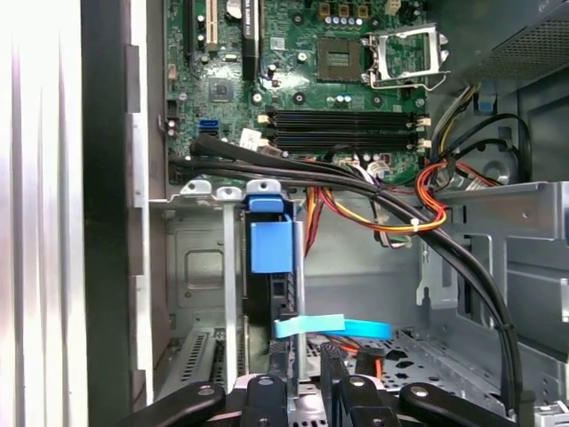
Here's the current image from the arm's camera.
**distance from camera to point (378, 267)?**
That's 35.4 cm.

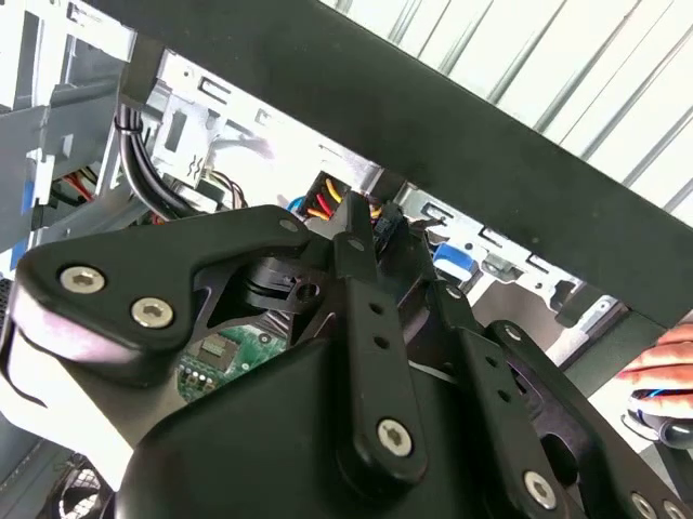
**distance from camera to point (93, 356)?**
That's 6.5 cm.

